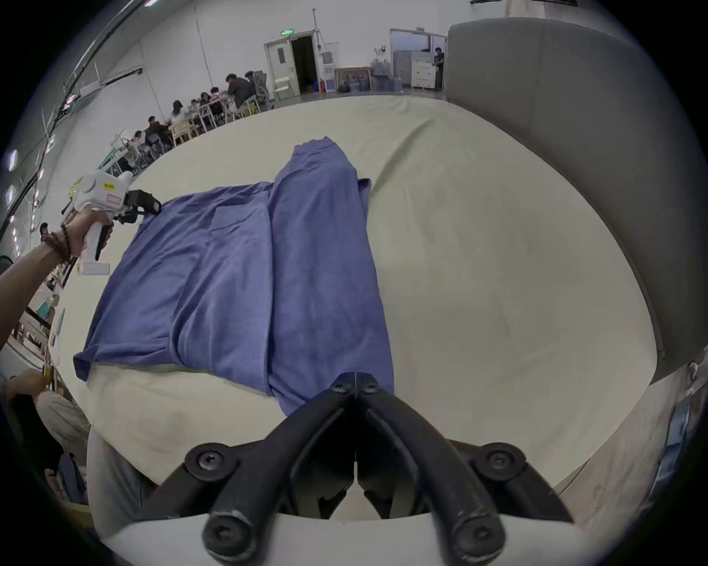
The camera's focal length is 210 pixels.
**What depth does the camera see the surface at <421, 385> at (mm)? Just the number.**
141

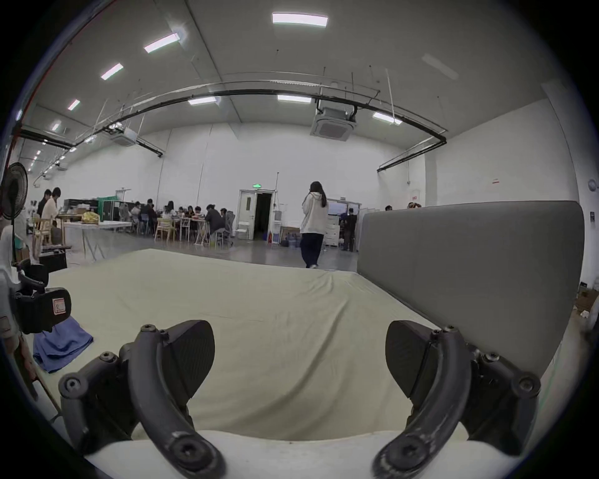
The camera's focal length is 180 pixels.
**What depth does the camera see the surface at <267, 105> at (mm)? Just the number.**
5450

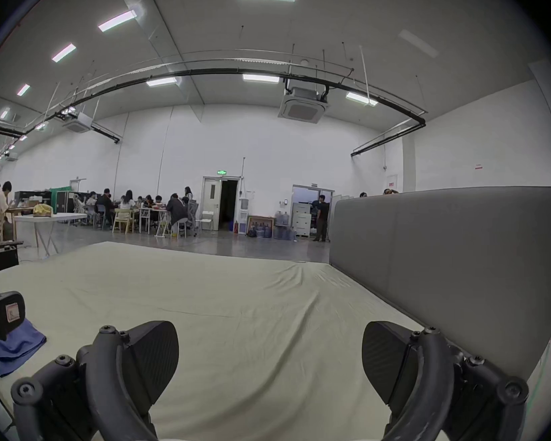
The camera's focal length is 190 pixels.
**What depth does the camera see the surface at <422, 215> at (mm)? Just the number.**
596

